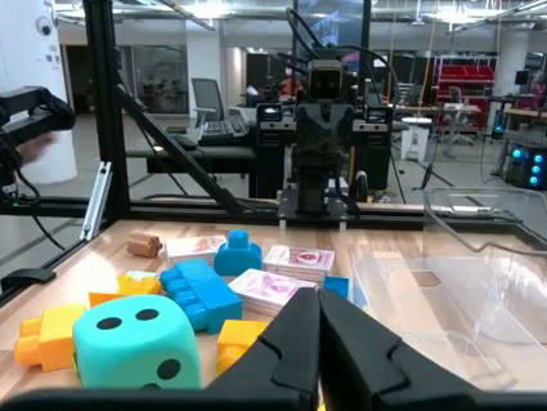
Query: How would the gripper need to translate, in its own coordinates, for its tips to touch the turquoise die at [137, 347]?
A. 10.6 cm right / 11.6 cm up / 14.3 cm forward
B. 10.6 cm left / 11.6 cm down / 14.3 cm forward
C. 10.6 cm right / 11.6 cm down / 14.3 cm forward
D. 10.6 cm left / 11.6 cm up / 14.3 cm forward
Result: B
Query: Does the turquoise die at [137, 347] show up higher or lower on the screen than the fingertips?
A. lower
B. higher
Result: A
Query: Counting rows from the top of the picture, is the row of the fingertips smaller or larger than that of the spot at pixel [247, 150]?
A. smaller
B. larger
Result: B
